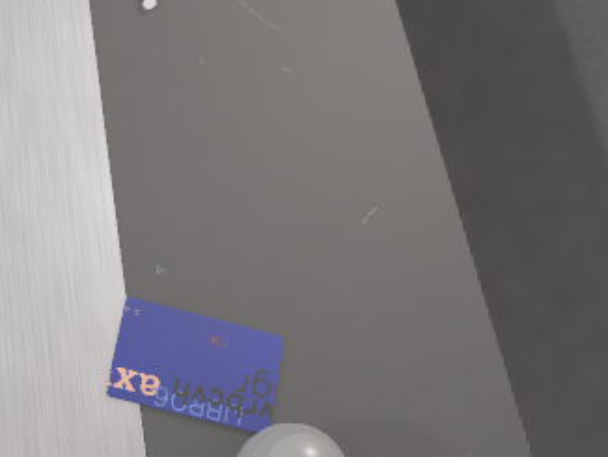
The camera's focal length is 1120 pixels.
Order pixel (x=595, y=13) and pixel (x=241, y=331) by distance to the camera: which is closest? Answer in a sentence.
When pixel (x=595, y=13) and pixel (x=241, y=331) are compared by distance to the camera, the closer is pixel (x=241, y=331).

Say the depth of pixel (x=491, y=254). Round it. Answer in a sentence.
The camera is separated from pixel (x=491, y=254) by 103 centimetres.

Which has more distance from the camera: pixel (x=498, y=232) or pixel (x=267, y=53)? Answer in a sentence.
Of pixel (x=267, y=53) and pixel (x=498, y=232), the one with the larger depth is pixel (x=498, y=232).

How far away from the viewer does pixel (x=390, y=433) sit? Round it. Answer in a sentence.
The camera depth at pixel (x=390, y=433) is 59 centimetres.

